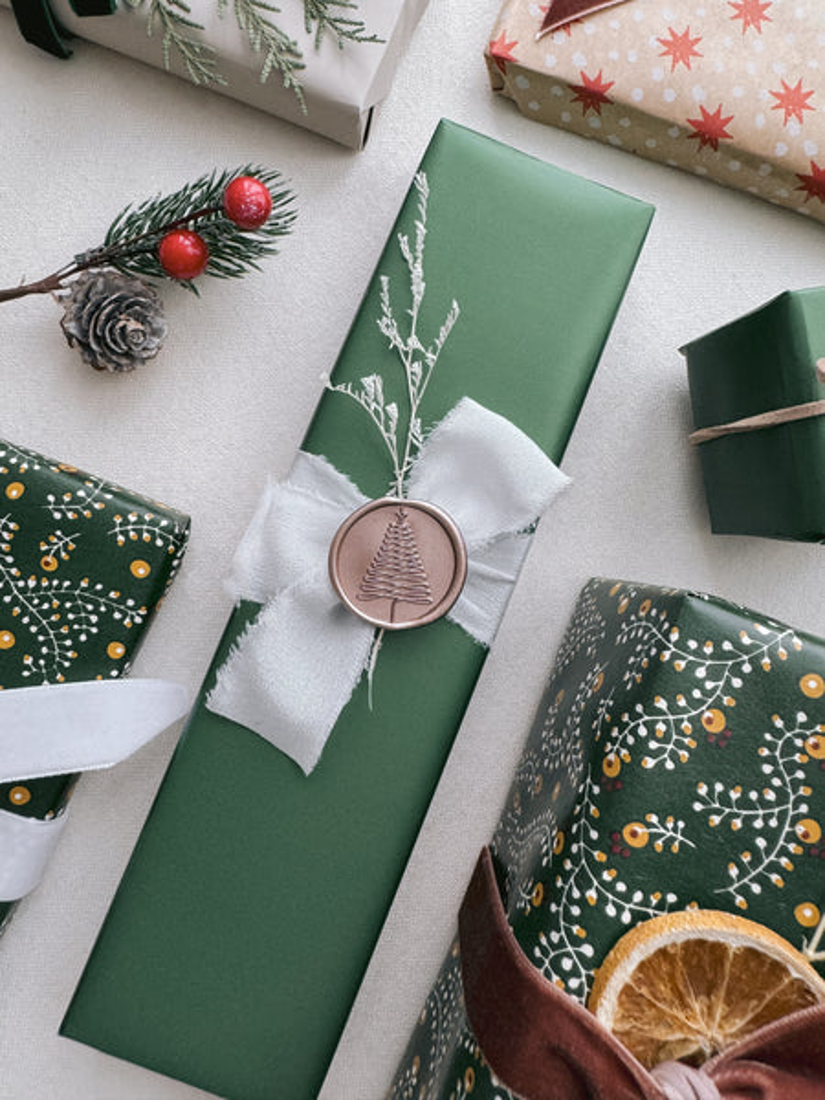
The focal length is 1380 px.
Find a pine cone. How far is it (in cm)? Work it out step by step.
Pixel: (112, 319)
Edge pixels: (68, 288), (156, 352)
Apparent span = sqrt((156 - 68)**2 + (352 - 288)**2) = 109 px
True span ~ 2.4 cm
Distance from the camera = focal length * true span / apparent span = 1380 * 2.4 / 109 = 30.4 cm
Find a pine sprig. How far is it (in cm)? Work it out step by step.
Pixel: (209, 220)
Edge pixels: (77, 257), (294, 211)
Apparent span = sqrt((294 - 77)**2 + (257 - 211)**2) = 222 px
True span ~ 4.9 cm
Distance from the camera = focal length * true span / apparent span = 1380 * 4.9 / 222 = 30.5 cm
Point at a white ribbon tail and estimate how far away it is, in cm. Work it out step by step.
Pixel: (294, 670)
Edge pixels: (261, 736), (334, 593)
Apparent span = sqrt((334 - 261)**2 + (736 - 593)**2) = 161 px
True span ~ 3.2 cm
Distance from the camera = focal length * true span / apparent span = 1380 * 3.2 / 161 = 27.4 cm
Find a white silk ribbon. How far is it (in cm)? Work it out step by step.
Pixel: (307, 604)
Edge pixels: (211, 710), (527, 439)
Apparent span = sqrt((527 - 211)**2 + (710 - 439)**2) = 416 px
True span ~ 8.4 cm
Distance from the camera = focal length * true span / apparent span = 1380 * 8.4 / 416 = 27.9 cm
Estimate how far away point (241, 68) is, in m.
0.302
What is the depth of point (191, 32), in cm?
29.8
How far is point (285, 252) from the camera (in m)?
0.324
